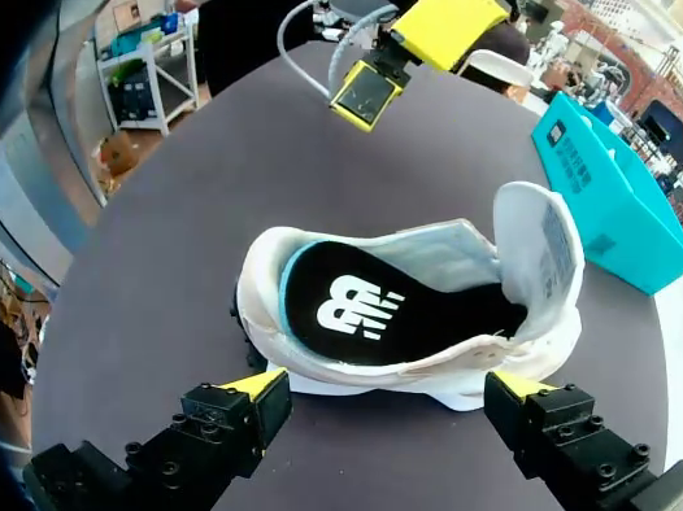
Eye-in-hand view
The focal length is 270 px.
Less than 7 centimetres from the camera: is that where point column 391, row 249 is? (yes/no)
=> No
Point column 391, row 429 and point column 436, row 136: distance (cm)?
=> I get 40.9 centimetres.
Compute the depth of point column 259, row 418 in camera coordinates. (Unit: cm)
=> 7.7 centimetres.
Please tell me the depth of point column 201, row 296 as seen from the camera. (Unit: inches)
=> Close to 8.8 inches.
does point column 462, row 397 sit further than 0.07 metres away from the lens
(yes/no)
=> Yes
